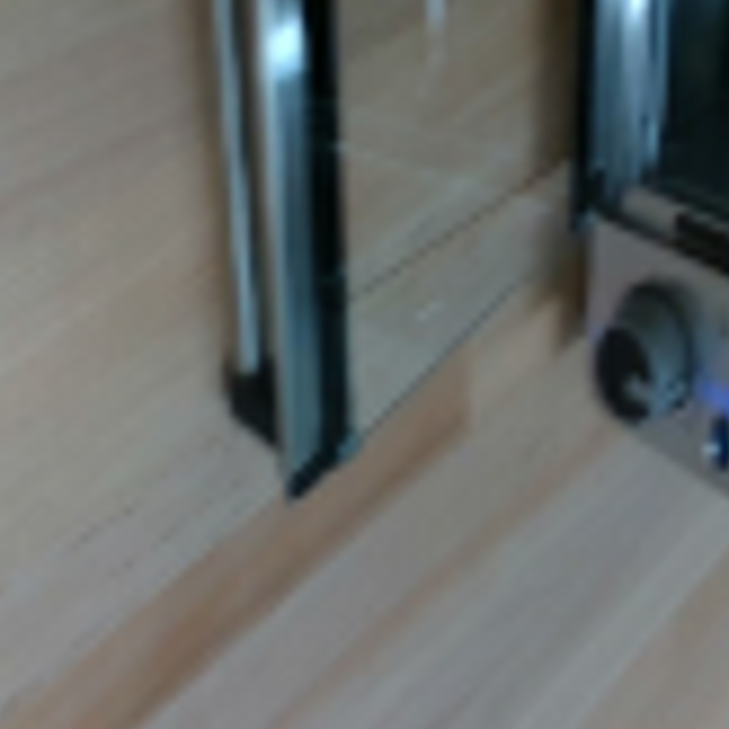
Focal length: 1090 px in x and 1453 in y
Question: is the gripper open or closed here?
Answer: can't tell, since no gripper fingers are clearly visible in the photo.

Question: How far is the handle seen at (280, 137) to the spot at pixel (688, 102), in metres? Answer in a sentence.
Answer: The real-world distance between the handle seen at (280, 137) and the spot at pixel (688, 102) is approximately 0.236 m.

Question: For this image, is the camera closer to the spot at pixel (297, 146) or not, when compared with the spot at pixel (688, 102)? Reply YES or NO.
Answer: YES

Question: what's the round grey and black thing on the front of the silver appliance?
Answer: a control knob

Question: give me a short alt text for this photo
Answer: a blurry, tilted close-up of a see-through panel with a shiny metal edge next to an appliance on a wooden surface.

